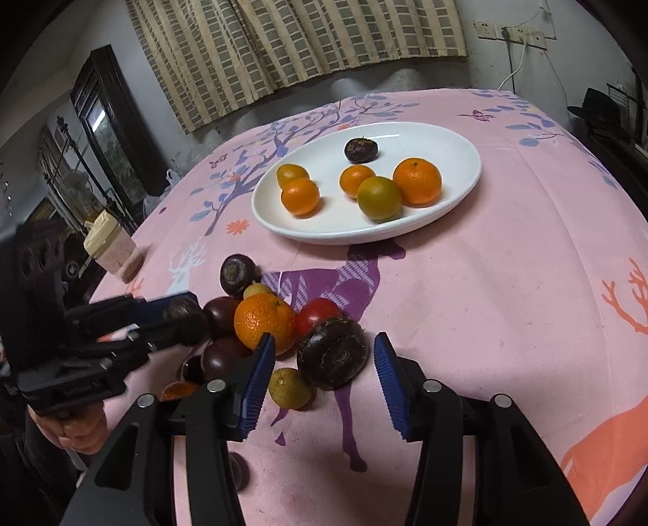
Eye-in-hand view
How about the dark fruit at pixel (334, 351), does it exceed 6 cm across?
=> No.
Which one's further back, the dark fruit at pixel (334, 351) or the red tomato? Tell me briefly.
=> The red tomato is deeper.
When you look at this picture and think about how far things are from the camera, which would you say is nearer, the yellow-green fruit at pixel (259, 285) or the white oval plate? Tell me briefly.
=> The yellow-green fruit, it seems.
